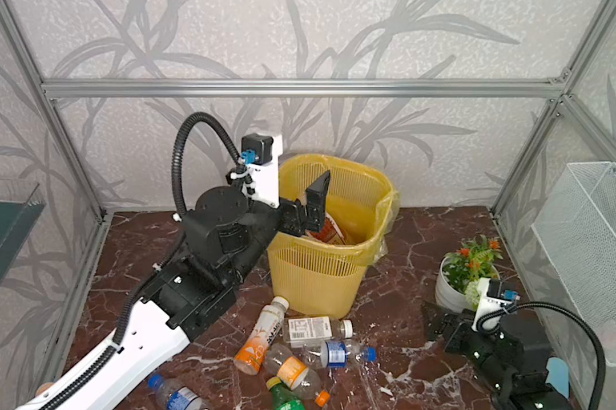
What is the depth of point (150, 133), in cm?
107.3
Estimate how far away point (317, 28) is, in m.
0.885
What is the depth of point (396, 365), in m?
0.932
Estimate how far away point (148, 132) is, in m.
1.074
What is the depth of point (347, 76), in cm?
96.4
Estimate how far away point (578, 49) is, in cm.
90.4
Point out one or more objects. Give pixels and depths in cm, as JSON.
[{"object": "orange white milk tea bottle", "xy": [248, 359], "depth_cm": 87.7}]
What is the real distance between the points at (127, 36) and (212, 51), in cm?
17.9
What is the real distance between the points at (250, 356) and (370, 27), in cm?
74.0
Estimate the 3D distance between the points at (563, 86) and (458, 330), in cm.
66.0
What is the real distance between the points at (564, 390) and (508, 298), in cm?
39.5
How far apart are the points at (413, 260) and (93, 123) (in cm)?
89.0
